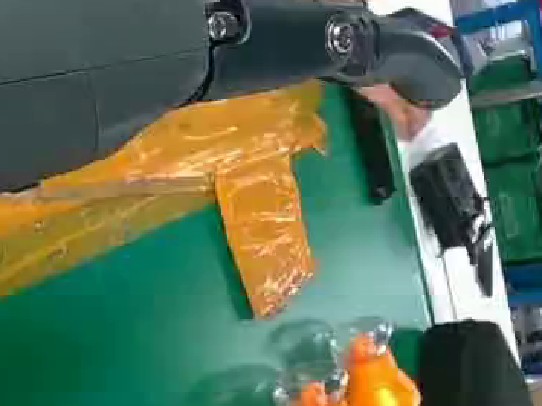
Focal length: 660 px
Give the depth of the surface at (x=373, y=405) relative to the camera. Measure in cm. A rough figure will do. Maybe 61 centimetres.
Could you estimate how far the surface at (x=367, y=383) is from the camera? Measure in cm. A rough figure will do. Looks like 61 centimetres.
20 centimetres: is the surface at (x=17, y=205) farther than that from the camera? yes
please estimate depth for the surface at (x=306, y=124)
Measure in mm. Its depth is about 691 millimetres.
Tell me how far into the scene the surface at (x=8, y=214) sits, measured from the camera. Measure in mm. Looks like 358 millimetres.
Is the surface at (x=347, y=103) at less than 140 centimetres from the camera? yes
